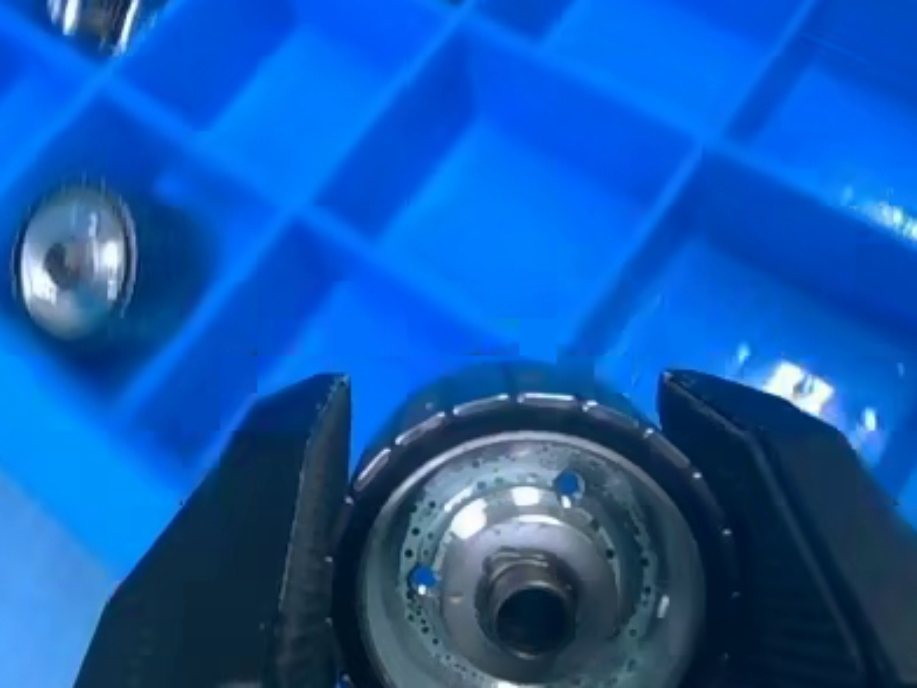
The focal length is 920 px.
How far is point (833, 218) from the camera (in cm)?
15.6
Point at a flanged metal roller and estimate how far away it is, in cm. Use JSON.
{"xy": [534, 576], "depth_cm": 7.6}
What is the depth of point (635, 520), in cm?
7.8
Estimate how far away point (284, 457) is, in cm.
7.6
